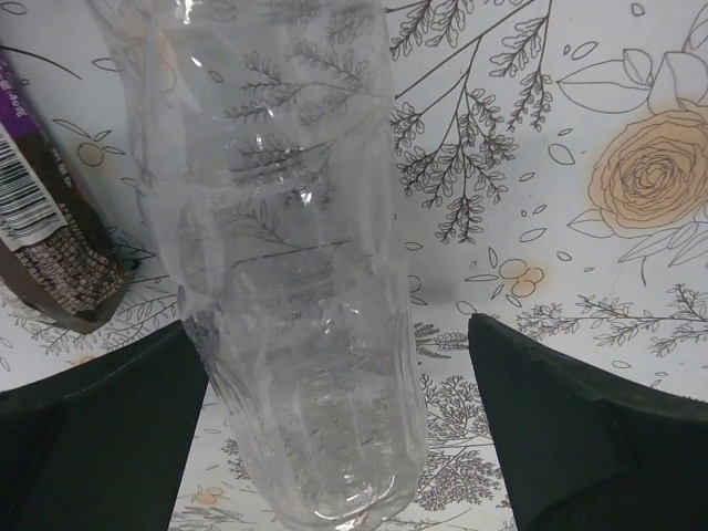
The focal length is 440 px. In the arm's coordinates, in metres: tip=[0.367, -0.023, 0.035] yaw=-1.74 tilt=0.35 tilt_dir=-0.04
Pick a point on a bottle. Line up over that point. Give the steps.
Bottle: at (259, 100)
Going straight down, the gripper lands at: (342, 312)
Error right in the image ≈ -0.025 m
Error up in the image ≈ 0.070 m
Image right, in the arm's axes = (cos(yaw), sin(yaw)) = (cos(-1.74), sin(-1.74)) = (-0.168, -0.986)
Image up, in the arm's axes = (-sin(yaw), cos(yaw)) = (0.986, -0.168)
Move = error right × image right + error up × image up = -0.025 × (-0.168, -0.986) + 0.070 × (0.986, -0.168) = (0.073, 0.013) m
New position = tip + move = (0.367, -0.023) + (0.073, 0.013) = (0.440, -0.010) m
Length of the move = √(0.073² + 0.013²) = 0.074 m
Already lined up (within 0.02 m)? 0.074 ≥ 0.02, so no
